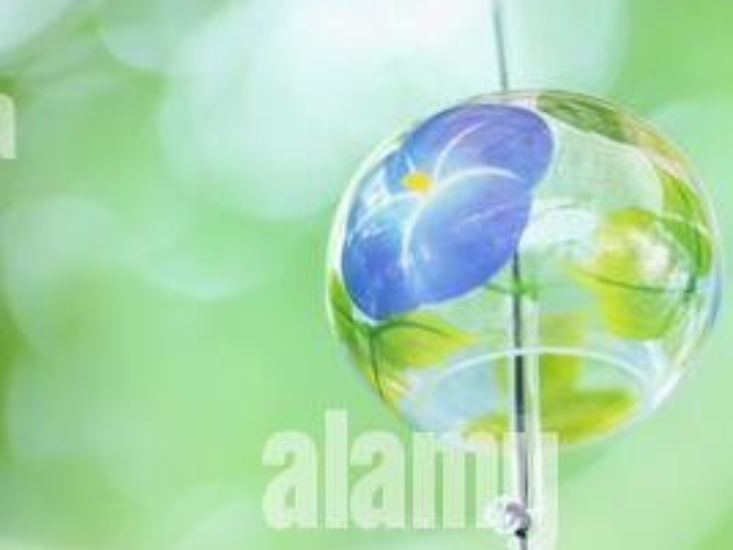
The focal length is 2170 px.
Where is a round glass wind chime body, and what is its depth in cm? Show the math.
Location: (529, 247)
Opposite edges: (329, 283), (717, 250)
Size in the image = sqrt((717 - 329)^2 + (283 - 250)^2) = 389 px
Physical size ≈ 7.4 cm
Distance = focal length * physical size / size in the image = 2170 * 7.4 / 389 = 41.3 cm
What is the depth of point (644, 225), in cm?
40.9
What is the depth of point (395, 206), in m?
0.410
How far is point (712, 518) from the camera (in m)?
0.560
